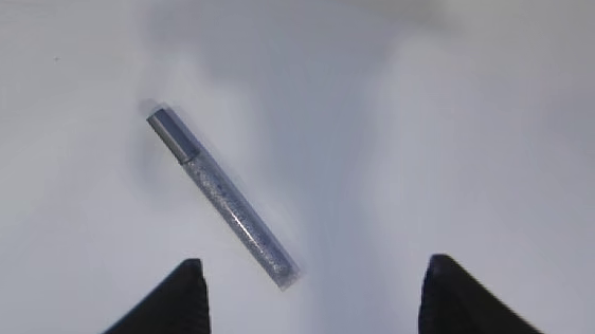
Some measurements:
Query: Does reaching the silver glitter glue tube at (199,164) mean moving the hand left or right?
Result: Left, no doubt.
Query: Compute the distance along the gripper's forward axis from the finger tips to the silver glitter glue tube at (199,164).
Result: Looks like 17.3 cm.
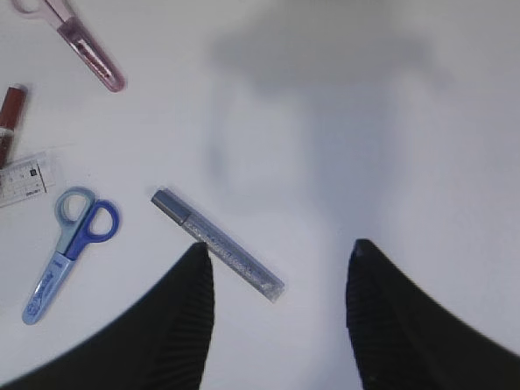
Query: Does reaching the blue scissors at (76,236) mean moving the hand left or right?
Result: Left, no doubt.
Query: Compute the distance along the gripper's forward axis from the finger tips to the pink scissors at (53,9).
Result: Looks like 28.0 cm.
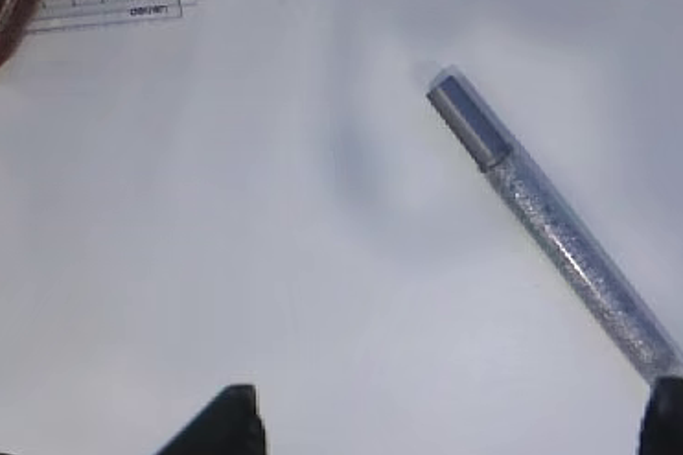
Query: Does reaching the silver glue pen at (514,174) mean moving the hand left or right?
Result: Right, no doubt.
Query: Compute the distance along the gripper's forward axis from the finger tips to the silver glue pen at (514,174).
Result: Looks like 17.8 cm.
